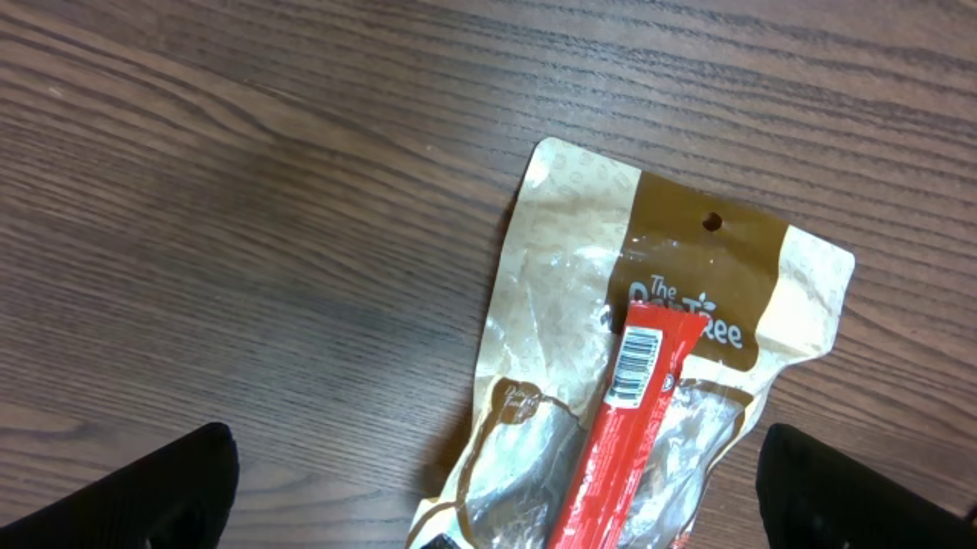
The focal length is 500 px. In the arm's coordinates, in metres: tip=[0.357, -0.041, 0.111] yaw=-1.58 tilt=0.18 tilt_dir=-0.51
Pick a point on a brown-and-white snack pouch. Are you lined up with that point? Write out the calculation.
Brown-and-white snack pouch: at (619, 237)
Spot straight below the gripper: (464, 271)
Error right in the picture ≈ 0.062 m
Error up in the picture ≈ 0.018 m
Picture right, in the arm's axes = (cos(yaw), sin(yaw)) = (cos(-1.58), sin(-1.58)) = (-0.009, -1.000)
Picture up, in the arm's axes = (-sin(yaw), cos(yaw)) = (1.000, -0.009)
Move = error right × picture right + error up × picture up = 0.062 × (-0.009, -1.000) + 0.018 × (1.000, -0.009) = (0.017, -0.062) m
Goal = tip + move = (0.357, -0.041) + (0.017, -0.062) = (0.374, -0.103) m
Distance to move = √(0.017² + (-0.062)²) = 0.064 m
Lined up (within 0.02 m)? 0.064 ≥ 0.02, so no
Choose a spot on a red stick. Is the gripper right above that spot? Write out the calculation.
Red stick: at (663, 330)
Spot straight below the gripper: (464, 271)
Error right in the picture ≈ 0.075 m
Error up in the picture ≈ -0.014 m
Picture right, in the arm's axes = (cos(yaw), sin(yaw)) = (cos(-1.58), sin(-1.58)) = (-0.009, -1.000)
Picture up, in the arm's axes = (-sin(yaw), cos(yaw)) = (1.000, -0.009)
Move = error right × picture right + error up × picture up = 0.075 × (-0.009, -1.000) + (-0.014) × (1.000, -0.009) = (-0.015, -0.075) m
Goal = tip + move = (0.357, -0.041) + (-0.015, -0.075) = (0.342, -0.116) m
Distance to move = √((-0.015)² + (-0.075)²) = 0.076 m
Lined up (within 0.02 m)? 0.076 ≥ 0.02, so no
